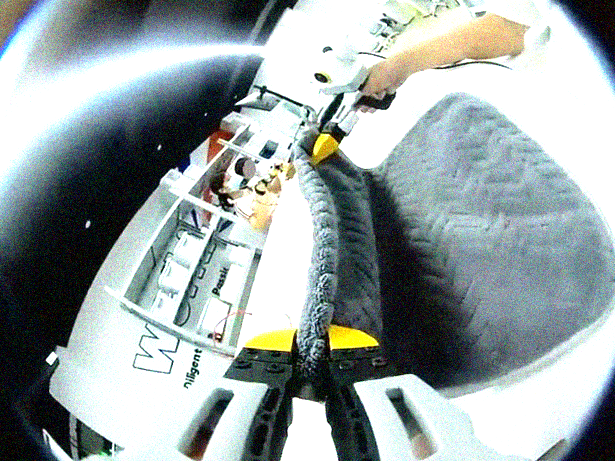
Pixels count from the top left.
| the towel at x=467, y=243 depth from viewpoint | 14.6 centimetres |
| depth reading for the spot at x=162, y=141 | 253.3 centimetres |
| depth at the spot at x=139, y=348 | 158.8 centimetres |
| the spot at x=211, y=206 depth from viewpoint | 243.7 centimetres |
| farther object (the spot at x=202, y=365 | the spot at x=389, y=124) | The spot at x=202, y=365 |
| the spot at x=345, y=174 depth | 28.3 centimetres |
